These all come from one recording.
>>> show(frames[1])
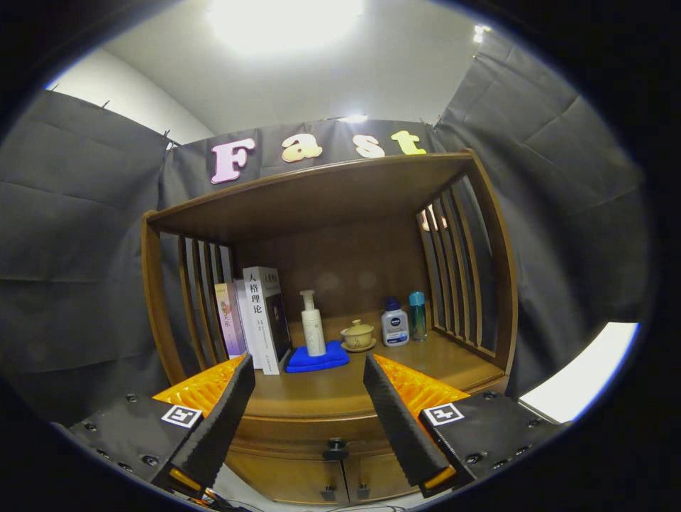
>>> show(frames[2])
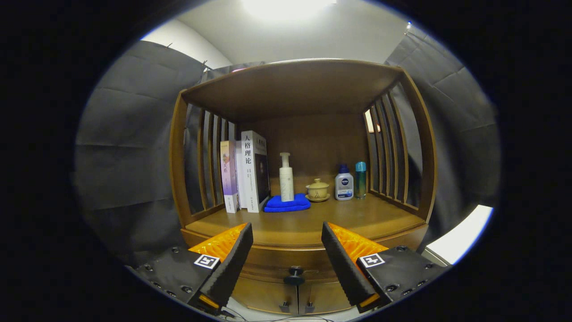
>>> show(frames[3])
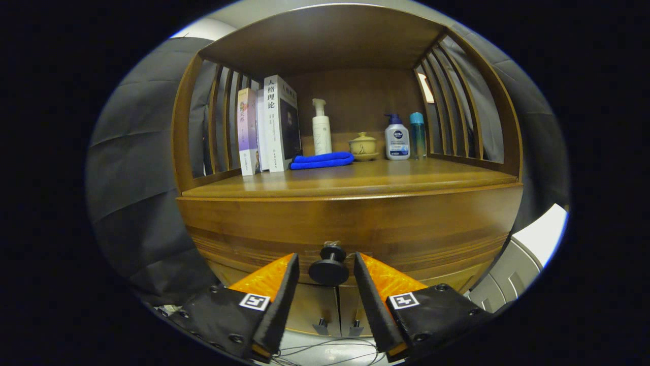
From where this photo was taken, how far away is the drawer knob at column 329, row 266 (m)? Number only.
0.126
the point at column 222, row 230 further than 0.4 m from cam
No.
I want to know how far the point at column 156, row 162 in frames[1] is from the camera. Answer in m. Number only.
0.945
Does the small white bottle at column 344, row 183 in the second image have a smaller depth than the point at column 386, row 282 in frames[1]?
Yes.
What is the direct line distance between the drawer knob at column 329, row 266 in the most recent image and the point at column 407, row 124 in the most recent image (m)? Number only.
0.487
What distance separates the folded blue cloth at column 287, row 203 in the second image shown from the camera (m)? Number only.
0.403
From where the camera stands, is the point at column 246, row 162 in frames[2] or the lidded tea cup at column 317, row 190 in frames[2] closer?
point at column 246, row 162 in frames[2]
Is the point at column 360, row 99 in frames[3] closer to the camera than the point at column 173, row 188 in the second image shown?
No.
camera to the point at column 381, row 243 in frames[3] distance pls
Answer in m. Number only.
0.165
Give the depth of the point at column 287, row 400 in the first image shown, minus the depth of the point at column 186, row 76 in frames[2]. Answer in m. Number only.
-0.461
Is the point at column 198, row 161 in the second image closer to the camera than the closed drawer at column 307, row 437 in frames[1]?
No.
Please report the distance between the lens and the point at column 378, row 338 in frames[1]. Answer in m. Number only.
0.577
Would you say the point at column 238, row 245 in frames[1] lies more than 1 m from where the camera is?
No.
